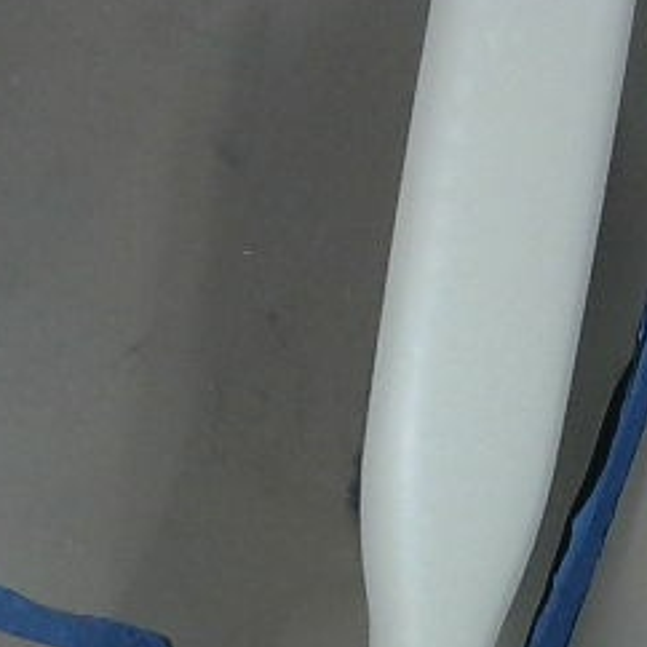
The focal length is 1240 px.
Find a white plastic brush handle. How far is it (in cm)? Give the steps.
Position in the image: (517, 105)
Opposite edges: (364, 453), (546, 483)
Size in pixels = √((546 - 364)² + (483 - 453)²) = 184 px
True size ≈ 3.6 cm
Distance from the camera = focal length · true size / size in pixels = 1240 · 3.6 / 184 = 24.3 cm
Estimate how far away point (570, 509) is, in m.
0.295
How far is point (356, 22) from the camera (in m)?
0.279
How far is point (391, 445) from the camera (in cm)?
23.8
